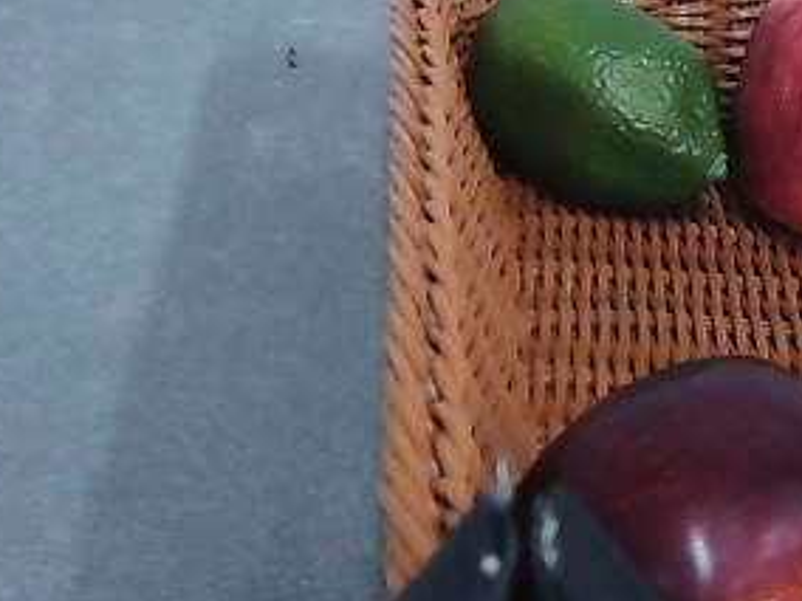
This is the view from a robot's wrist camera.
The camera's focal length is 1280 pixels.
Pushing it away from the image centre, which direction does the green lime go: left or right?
right
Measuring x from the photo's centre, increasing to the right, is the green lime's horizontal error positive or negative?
positive
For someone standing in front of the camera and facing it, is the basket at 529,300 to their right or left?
left
